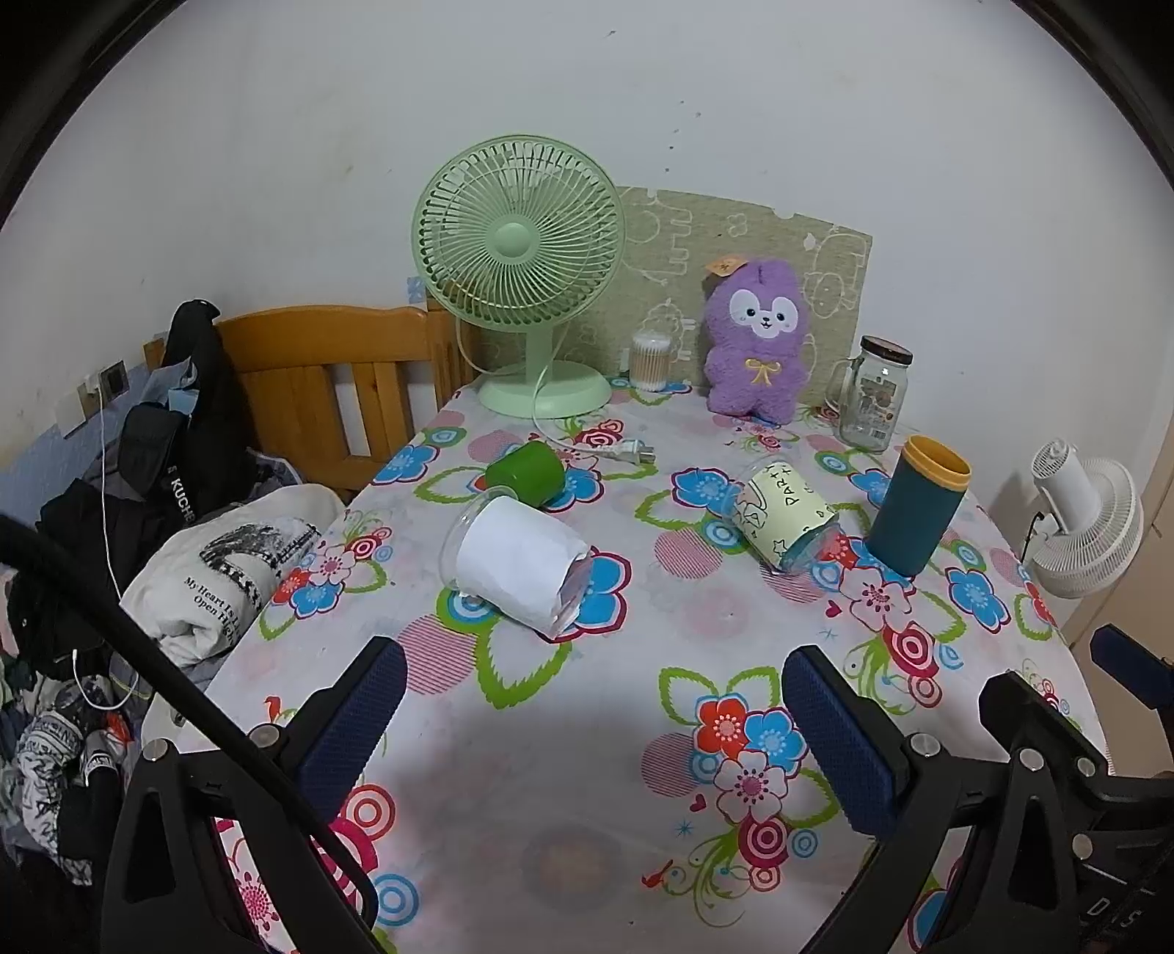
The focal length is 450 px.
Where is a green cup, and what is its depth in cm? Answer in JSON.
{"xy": [532, 472], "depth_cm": 35.6}
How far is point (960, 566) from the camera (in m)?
0.335
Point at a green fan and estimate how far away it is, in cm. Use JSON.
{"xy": [519, 223], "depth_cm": 36.2}
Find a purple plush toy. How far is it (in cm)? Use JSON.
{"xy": [756, 316], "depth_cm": 50.6}
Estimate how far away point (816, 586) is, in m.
0.318
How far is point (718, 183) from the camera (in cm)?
47.5
